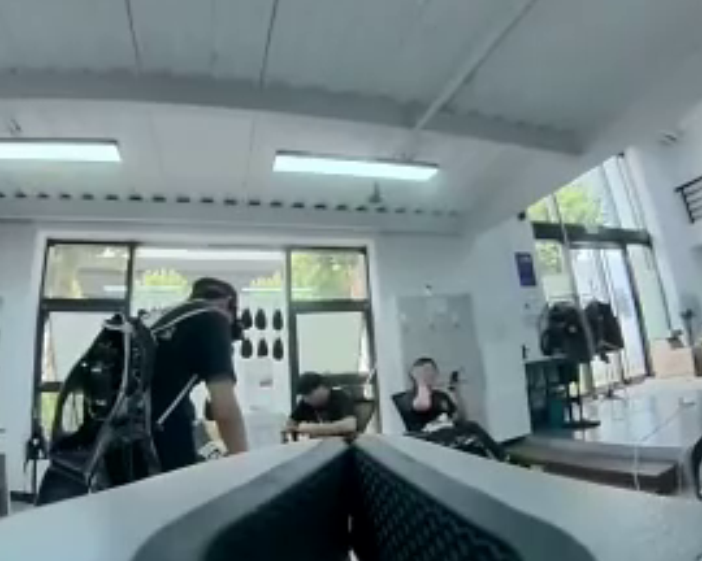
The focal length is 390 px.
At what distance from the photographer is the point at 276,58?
2.07m

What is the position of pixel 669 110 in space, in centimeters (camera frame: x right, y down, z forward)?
(234.5, -120.2, 226.4)

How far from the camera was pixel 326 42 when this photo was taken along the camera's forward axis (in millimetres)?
1985

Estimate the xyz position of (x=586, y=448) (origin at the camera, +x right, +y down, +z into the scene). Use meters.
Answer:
(2.108, 1.554, 3.171)

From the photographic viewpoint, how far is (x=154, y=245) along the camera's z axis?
13.333 ft

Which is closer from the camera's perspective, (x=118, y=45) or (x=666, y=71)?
(x=118, y=45)

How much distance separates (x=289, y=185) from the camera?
377.4 cm

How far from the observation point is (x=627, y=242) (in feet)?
19.25

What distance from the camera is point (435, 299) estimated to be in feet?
13.43

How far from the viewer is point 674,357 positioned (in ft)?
17.55

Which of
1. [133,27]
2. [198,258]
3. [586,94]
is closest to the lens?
[133,27]

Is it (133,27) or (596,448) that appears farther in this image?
(596,448)

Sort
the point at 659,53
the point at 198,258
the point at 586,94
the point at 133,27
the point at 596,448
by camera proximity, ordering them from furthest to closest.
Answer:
the point at 198,258, the point at 596,448, the point at 586,94, the point at 659,53, the point at 133,27

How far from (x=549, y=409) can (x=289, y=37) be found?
15.262 ft

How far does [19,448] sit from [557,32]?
548.9 cm

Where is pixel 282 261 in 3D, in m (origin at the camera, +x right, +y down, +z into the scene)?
(-0.780, -0.214, 4.436)

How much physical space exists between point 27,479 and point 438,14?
4986 millimetres

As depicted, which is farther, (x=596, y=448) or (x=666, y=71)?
(x=596, y=448)

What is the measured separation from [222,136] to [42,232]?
2482mm

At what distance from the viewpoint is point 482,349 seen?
4.14 metres

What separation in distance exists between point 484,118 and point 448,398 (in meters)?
2.27

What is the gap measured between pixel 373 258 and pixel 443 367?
58.01 inches

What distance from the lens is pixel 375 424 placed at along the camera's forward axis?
4.33 meters
